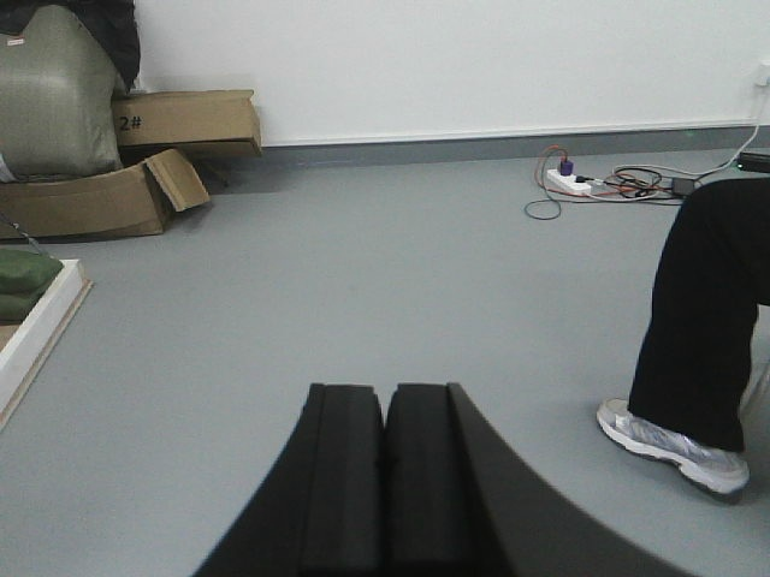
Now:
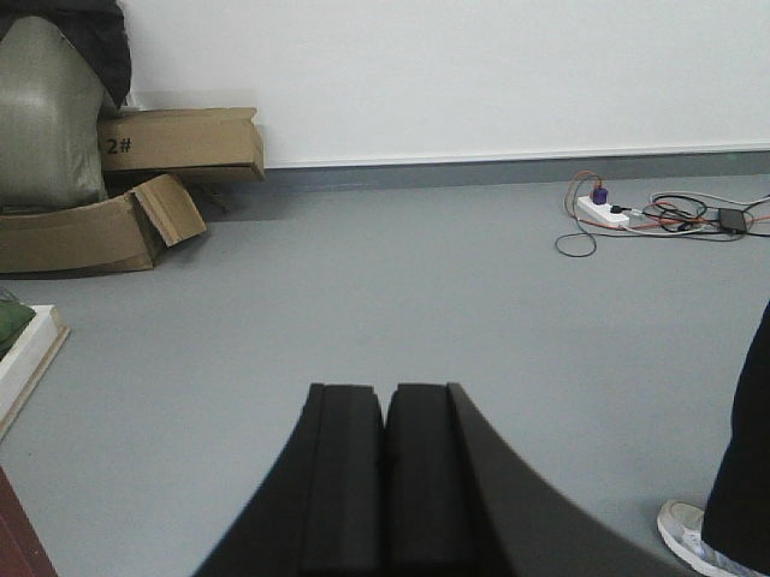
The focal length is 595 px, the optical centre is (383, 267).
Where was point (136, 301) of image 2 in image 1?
[149, 259]
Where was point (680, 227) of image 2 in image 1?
[637, 194]
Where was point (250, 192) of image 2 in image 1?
[248, 169]
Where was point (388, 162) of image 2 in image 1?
[374, 140]
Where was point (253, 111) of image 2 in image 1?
[251, 92]
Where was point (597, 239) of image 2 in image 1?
[562, 205]
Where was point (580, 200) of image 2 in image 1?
[549, 172]
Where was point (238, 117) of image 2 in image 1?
[238, 97]
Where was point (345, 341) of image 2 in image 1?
[338, 289]
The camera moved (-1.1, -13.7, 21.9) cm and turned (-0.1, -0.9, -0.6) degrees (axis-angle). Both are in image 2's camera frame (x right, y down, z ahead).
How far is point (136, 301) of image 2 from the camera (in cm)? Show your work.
Same point in image 1: (149, 259)
Lens distortion: small
Corrected for the turn = (149, 259) rotated by (0.1, 0.9, 0.6) degrees = (160, 256)
Disparity in y = 256 - 301 = -45 px
Pixels from centre = 256 - 267 = -11 px
Depth = (focal length · move down - pixels from centre · move ahead) / disparity = (595 · (-13.7) - (-11) · 21.9) / (-45) = (-8151.5 - (-240.9)) / (-45) = -7910.6 / (-45) = 175.8 cm
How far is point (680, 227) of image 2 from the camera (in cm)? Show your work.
Same point in image 1: (637, 194)
Lens distortion: small
Corrected for the turn = (637, 194) rotated by (0.1, 0.9, 0.6) degrees = (649, 195)
Disparity in y = 195 - 227 = -32 px
Pixels from centre = 195 - 267 = -72 px
Depth = (focal length · move down - pixels from centre · move ahead) / disparity = (595 · (-13.7) - (-72) · 21.9) / (-32) = (-8151.5 - (-1576.8)) / (-32) = -6574.7 / (-32) = 205.5 cm
